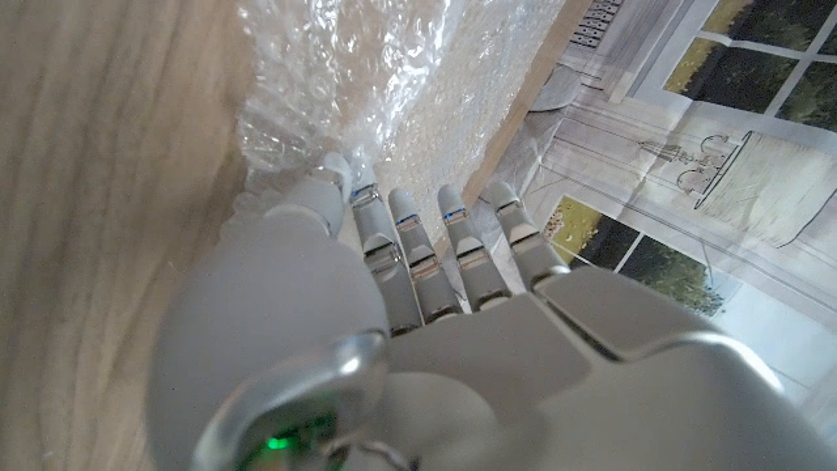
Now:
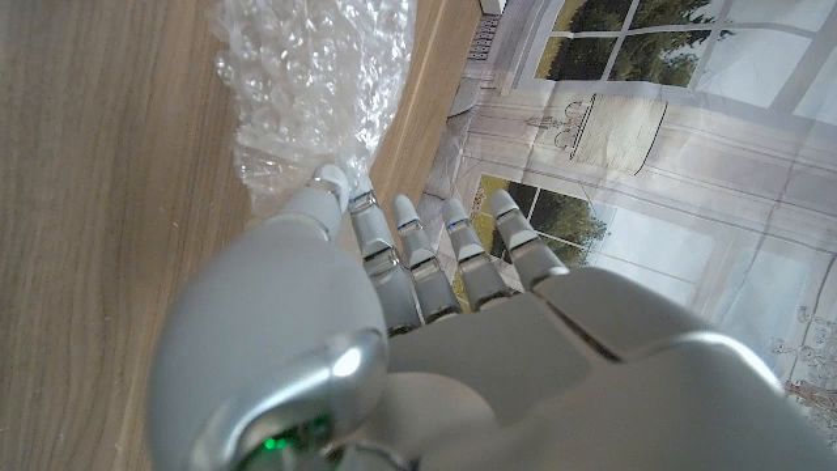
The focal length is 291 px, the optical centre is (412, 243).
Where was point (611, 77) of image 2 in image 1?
[780, 114]
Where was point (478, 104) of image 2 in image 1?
[574, 104]
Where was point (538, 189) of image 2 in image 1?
[640, 234]
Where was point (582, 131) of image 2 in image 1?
[721, 176]
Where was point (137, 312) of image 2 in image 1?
[111, 428]
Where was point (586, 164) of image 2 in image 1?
[717, 220]
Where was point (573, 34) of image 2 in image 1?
[731, 41]
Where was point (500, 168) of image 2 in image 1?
[591, 194]
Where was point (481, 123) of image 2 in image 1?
[575, 131]
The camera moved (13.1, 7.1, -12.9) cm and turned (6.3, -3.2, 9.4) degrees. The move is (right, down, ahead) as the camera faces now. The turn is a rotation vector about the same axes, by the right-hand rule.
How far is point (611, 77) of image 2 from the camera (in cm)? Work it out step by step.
Match in image 1: (780, 114)
Lens distortion: small, but non-square pixels can throw off triangulation
Depth ≈ 50.1 cm
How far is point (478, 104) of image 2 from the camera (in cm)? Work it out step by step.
Match in image 1: (574, 104)
Lens distortion: small, but non-square pixels can throw off triangulation
Depth ≈ 64.9 cm
